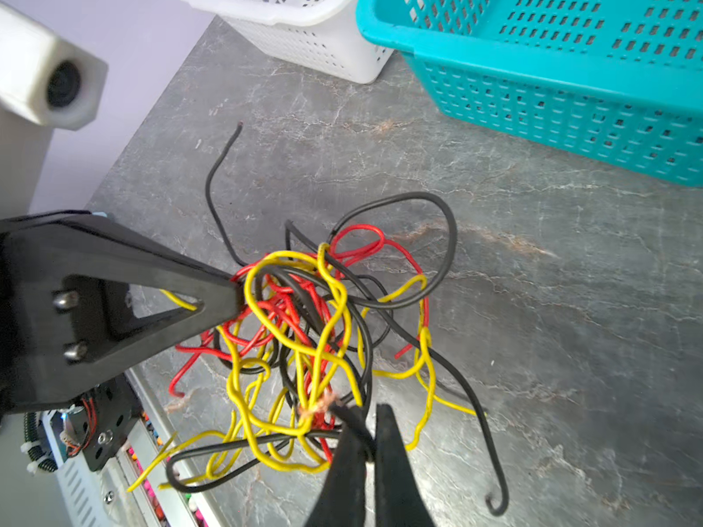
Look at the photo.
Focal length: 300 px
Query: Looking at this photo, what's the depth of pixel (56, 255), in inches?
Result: 4.7 in
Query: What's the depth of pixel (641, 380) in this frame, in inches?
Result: 6.4 in
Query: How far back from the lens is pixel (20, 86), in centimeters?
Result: 10.5 cm
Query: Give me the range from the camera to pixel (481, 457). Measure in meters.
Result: 0.187 m
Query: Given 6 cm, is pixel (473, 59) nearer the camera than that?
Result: nope
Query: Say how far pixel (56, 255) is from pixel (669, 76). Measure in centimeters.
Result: 24.3 cm
